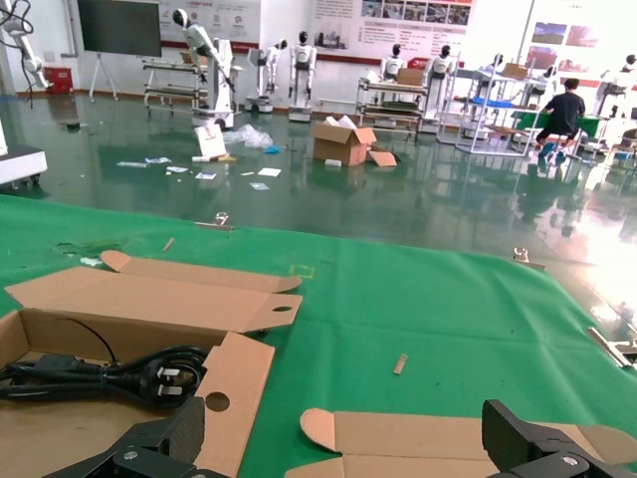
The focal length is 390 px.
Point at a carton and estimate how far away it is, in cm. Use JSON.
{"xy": [343, 144], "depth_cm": 416.7}
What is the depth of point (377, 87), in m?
5.301
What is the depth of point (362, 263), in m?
0.672
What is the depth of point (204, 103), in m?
5.634
